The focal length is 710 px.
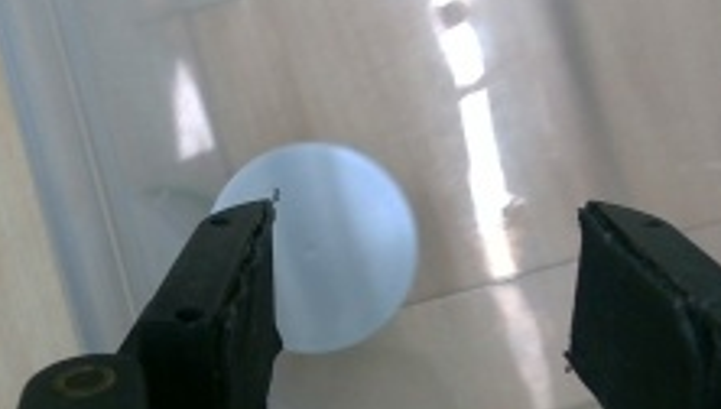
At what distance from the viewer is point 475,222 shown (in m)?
0.188

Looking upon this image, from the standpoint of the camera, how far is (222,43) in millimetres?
184

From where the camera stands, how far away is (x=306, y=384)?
0.191 meters

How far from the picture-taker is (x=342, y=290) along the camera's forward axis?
6.78 inches

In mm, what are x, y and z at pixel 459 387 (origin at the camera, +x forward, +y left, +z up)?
(191, -27, -50)

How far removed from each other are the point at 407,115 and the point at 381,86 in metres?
0.010

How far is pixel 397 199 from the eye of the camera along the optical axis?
0.568 ft

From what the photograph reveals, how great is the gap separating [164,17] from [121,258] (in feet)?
0.211

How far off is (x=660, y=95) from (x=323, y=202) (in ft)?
0.310

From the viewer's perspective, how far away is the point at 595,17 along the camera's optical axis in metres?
0.185

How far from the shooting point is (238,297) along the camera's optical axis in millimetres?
82

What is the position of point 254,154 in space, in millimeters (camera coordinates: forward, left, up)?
(186, 28, 13)

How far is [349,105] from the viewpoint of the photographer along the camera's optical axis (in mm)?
186

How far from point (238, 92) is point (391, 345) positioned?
0.258 feet

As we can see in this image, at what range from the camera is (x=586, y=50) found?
0.609 feet

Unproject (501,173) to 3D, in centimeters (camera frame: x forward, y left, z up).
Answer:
(18.7, -3.8, 0.8)

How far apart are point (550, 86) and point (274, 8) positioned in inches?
2.96

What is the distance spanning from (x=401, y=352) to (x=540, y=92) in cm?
7.9
